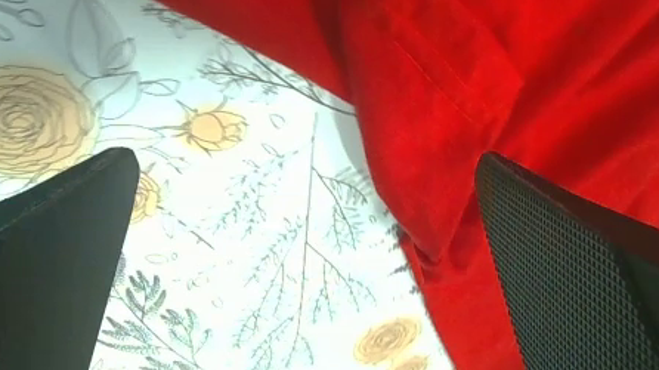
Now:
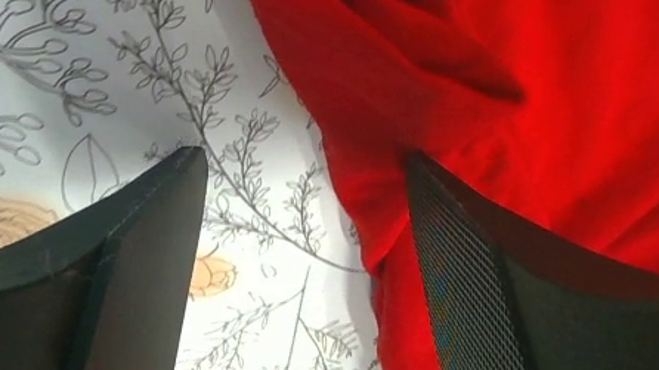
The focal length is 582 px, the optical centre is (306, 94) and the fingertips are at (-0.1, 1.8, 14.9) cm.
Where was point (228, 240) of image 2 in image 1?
[234, 92]
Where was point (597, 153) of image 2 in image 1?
out of view
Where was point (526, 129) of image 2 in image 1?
out of view
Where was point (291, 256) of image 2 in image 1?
[298, 104]
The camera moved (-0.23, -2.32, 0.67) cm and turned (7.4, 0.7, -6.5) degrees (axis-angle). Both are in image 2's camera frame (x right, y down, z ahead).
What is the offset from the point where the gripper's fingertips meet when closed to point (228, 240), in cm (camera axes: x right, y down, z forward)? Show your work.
Same point in image 1: (234, 92)
Lens distortion: small
With the camera's turn undone = (234, 92) rotated by (-7.4, -0.7, 6.5) degrees = (223, 159)
Disparity in y = 159 - 240 = -81 px
Pixels from centre = 159 - 94 = 65 px
Depth = (focal length * move down - pixels from centre * move ahead) / disparity = (582 * (-2.32) - 65 * 0.67) / (-81) = (-1350.24 - 43.55) / (-81) = -1393.79 / (-81) = 17.2 cm
Right of the camera = (x - centre x) * depth / focal length = (228 - 306) * 17.2 / 582 = -2.3 cm
Down from the camera = (y - centre y) * depth / focal length = (240 - 94) * 17.2 / 582 = 4.3 cm
From the fingertips = (right, down, depth) - fingertips = (-2.3, 4.3, 17.2) - (-0.1, 1.8, 14.9) = (-2.2, 2.5, 2.3) cm
Between the fingers? no
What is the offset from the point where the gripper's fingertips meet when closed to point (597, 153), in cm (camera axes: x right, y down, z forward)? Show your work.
Same point in image 1: out of view, so can't triangulate
Estimated depth ~ 18.6 cm
Right of the camera = (x - centre x) * depth / focal length = (597 - 306) * 18.6 / 582 = 9.3 cm
Down from the camera = (y - centre y) * depth / focal length = (153 - 94) * 18.6 / 582 = 1.9 cm
From the fingertips = (right, down, depth) - fingertips = (9.3, 1.9, 18.6) - (-0.1, 1.8, 14.9) = (9.4, 0.1, 3.7) cm
Between the fingers? no
